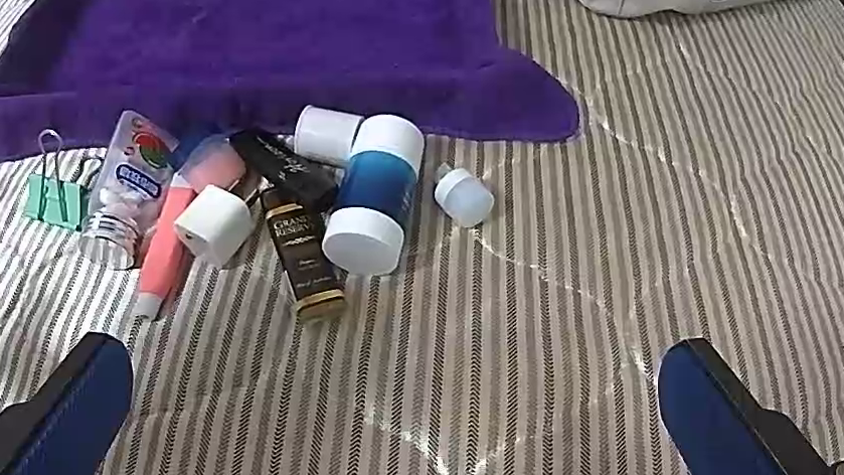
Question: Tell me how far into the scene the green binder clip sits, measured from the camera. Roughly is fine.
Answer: Roughly 31 cm.

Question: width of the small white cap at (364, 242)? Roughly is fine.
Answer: Somewhere near 3 cm.

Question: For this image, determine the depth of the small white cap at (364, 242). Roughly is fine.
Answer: 27 cm, roughly.

